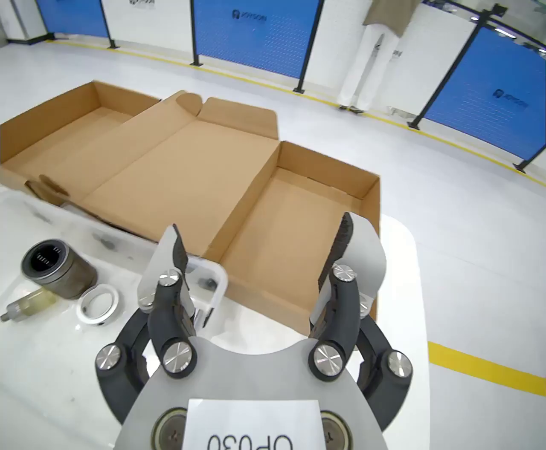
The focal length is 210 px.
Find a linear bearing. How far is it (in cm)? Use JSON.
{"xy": [58, 267], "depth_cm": 20.8}
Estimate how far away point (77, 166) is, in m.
0.299
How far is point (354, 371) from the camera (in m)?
0.237
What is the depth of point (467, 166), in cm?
198.0
